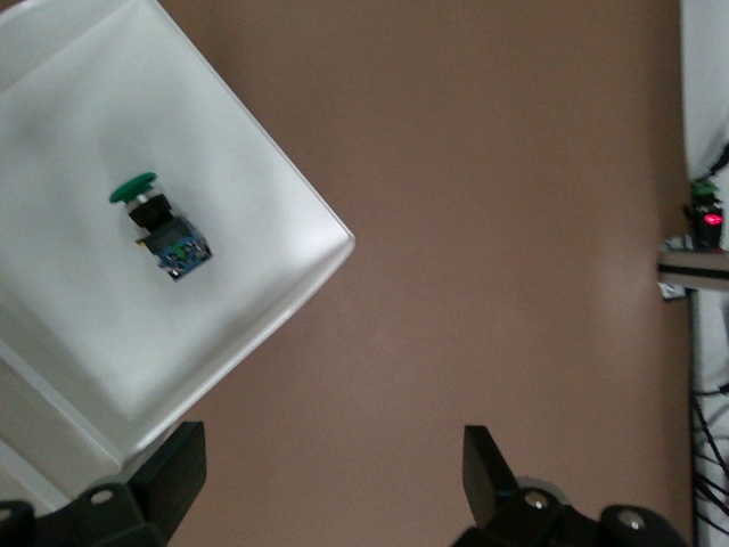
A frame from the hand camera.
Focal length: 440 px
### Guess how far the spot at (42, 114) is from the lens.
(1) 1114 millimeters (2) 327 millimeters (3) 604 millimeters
2

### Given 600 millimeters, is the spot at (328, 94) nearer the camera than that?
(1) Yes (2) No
1

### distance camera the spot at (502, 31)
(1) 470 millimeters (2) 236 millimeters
1

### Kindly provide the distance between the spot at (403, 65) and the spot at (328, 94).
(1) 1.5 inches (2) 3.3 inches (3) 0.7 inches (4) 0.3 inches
2

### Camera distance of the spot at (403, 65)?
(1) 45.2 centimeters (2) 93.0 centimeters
1

